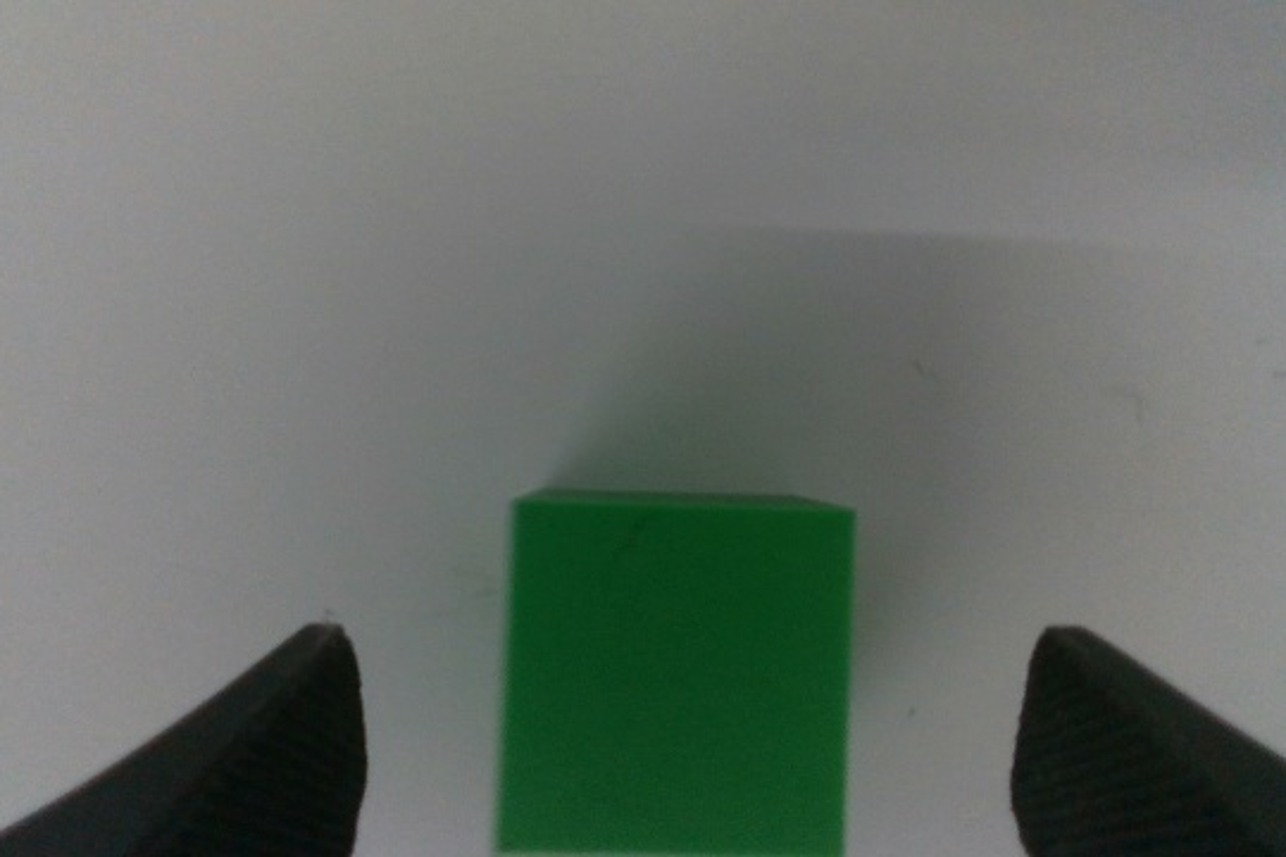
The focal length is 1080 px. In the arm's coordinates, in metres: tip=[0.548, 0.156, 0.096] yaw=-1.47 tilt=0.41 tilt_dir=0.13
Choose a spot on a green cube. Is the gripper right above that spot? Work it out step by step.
Green cube: pixel (679, 672)
Spot straight below the gripper: (678, 661)
Gap right in the picture: about 0.001 m
Gap up in the picture: about -0.001 m
Picture right, in the arm's axes = (cos(yaw), sin(yaw)) = (cos(-1.47), sin(-1.47)) = (0.101, -0.995)
Picture up, in the arm's axes = (-sin(yaw), cos(yaw)) = (0.995, 0.101)
Move = gap right * picture right + gap up * picture up = 0.001 * (0.101, -0.995) + (-0.001) * (0.995, 0.101) = (-0.001, -0.001) m
Goal = tip + move = (0.548, 0.156) + (-0.001, -0.001) = (0.547, 0.155) m
Distance to move = sqrt((-0.001)^2 + (-0.001)^2) = 0.001 m
Lined up (within 0.02 m)? 0.001 < 0.02, so yes
